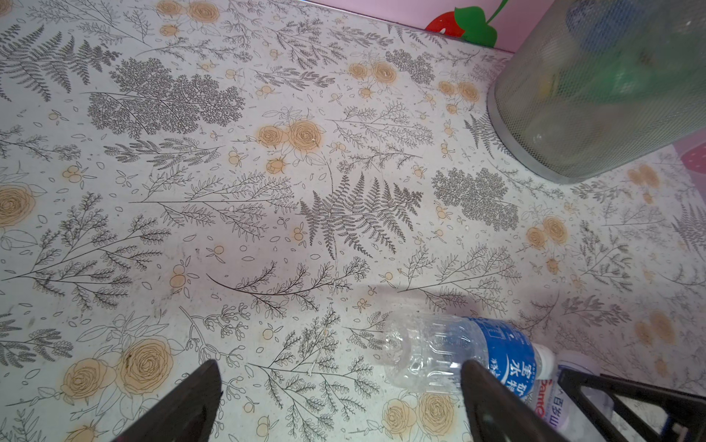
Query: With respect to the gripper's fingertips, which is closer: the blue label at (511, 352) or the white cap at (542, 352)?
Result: the blue label
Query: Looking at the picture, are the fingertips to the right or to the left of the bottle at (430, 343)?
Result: left
